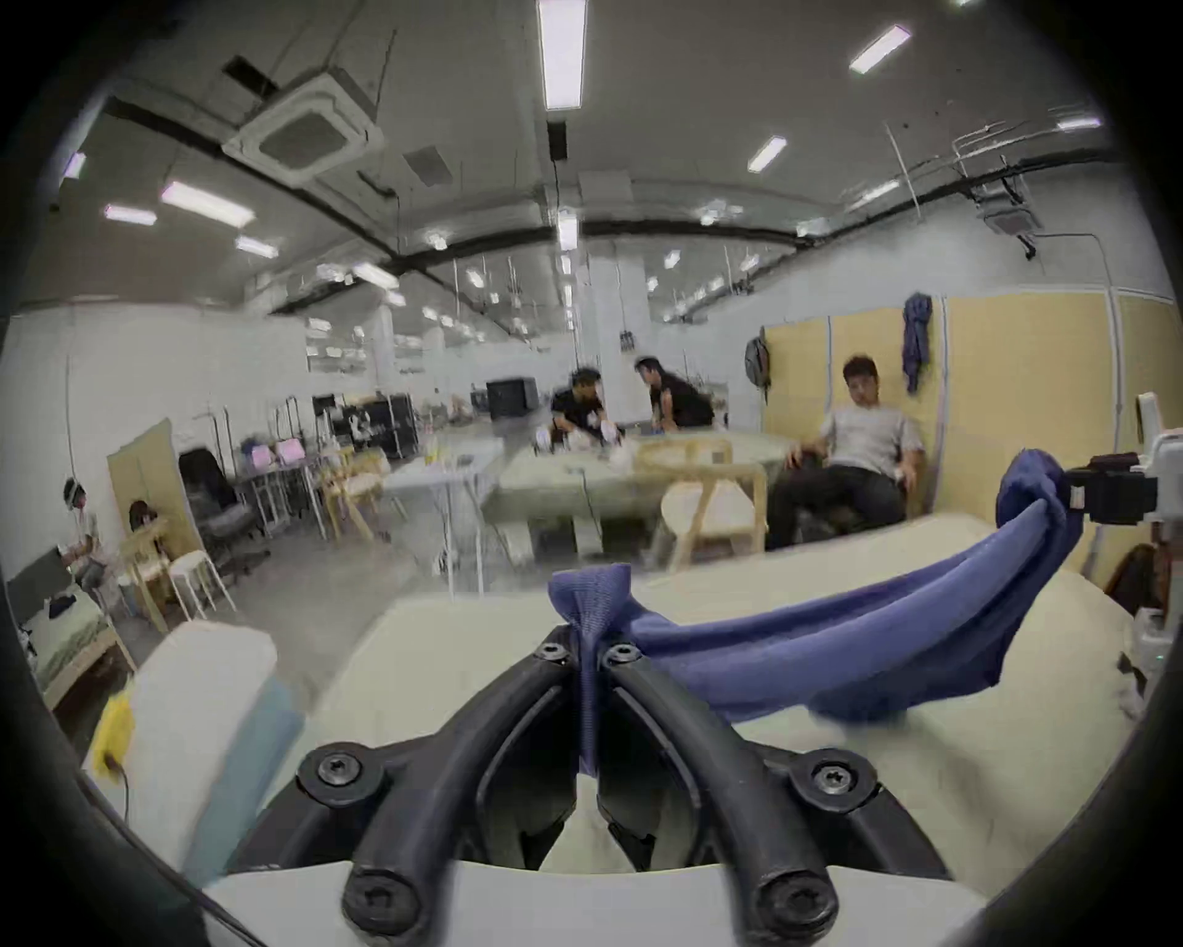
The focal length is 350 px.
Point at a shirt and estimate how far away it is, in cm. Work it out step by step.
Location: (692, 405)
Opposite edges: (651, 387), (712, 419)
Size in pixels = sqrt((712 - 651)^2 + (419 - 387)^2) = 69 px
Real size: about 60.7 cm
Depth = focal length * real size / size in pixels = 350 * 60.7 / 69 = 307.9 cm
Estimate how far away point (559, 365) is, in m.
7.191
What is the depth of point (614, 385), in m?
6.223
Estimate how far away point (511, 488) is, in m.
1.769
